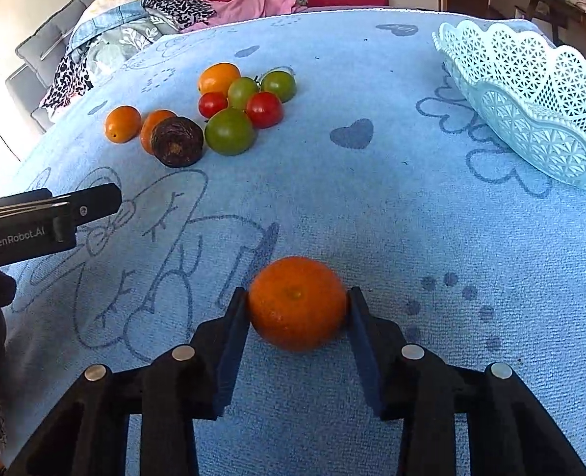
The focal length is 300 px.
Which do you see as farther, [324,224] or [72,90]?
[72,90]

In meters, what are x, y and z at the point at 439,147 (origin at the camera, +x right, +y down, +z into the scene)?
(0.098, -0.060, 0.179)

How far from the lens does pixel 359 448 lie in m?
0.097

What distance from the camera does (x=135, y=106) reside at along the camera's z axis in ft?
1.022

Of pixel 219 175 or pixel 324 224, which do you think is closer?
pixel 324 224

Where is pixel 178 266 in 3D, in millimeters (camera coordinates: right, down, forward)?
(-66, 17, 164)

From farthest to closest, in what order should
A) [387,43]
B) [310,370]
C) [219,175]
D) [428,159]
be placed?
[387,43]
[219,175]
[428,159]
[310,370]

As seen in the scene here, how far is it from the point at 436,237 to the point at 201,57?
1.325 ft

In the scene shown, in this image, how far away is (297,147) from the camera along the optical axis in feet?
0.674

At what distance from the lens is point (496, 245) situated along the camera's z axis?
13.0 cm

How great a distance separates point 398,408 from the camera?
2.50 inches

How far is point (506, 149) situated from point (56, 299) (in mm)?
335

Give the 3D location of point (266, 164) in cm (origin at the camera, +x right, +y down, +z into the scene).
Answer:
(-1.8, -5.0, 20.1)

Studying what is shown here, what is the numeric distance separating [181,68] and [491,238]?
1.377 ft

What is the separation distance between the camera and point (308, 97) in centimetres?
24.6

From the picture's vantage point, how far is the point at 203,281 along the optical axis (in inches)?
6.14

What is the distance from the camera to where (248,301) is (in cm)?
11.5

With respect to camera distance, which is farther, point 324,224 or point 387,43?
point 387,43

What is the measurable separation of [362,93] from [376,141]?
0.072 meters

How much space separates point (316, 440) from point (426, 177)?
0.500ft

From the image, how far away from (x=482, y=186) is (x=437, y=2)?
11.410ft

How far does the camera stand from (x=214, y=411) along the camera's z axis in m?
0.065

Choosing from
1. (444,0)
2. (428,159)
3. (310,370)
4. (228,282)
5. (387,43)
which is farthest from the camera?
(444,0)
